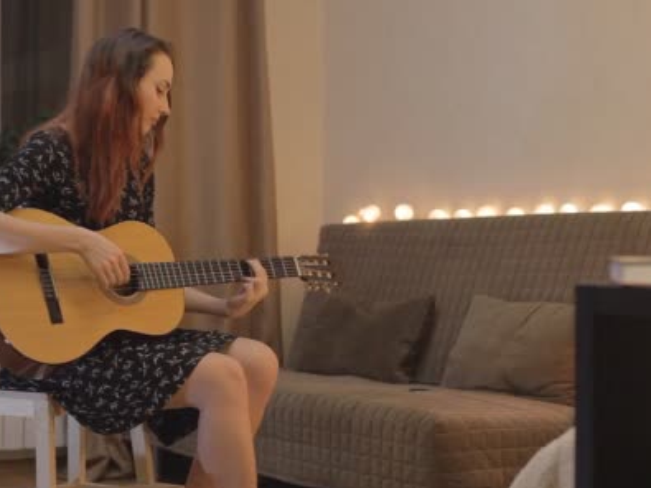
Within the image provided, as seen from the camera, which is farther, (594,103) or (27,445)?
(27,445)

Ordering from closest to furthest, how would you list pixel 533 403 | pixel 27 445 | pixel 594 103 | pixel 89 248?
1. pixel 89 248
2. pixel 533 403
3. pixel 594 103
4. pixel 27 445

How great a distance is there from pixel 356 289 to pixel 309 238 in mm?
643

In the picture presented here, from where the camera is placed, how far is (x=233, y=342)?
2.50 m

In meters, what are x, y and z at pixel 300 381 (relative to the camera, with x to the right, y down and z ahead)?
(-0.07, 0.38, 3.51)

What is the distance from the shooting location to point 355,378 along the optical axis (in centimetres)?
366

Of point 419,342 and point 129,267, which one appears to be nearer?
point 129,267

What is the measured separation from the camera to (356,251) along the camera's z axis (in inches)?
162

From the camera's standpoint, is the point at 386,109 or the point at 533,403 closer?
the point at 533,403

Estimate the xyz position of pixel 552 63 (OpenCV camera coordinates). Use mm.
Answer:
(649, -515, 3657)

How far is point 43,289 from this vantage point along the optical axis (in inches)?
94.5

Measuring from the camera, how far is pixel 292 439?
10.5 ft

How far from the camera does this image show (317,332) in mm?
3895

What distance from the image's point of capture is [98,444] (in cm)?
411

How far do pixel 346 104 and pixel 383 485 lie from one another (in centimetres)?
199

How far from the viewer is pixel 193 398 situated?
91.2 inches

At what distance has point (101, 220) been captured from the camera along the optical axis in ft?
8.32

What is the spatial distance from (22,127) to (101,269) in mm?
2280

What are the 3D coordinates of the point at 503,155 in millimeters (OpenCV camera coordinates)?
(529, -262, 3805)

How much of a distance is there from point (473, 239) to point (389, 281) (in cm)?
38

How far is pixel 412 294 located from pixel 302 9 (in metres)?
1.37

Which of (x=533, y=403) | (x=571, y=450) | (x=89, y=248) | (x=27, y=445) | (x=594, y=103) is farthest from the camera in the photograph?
(x=27, y=445)

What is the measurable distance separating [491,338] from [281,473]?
0.64 m
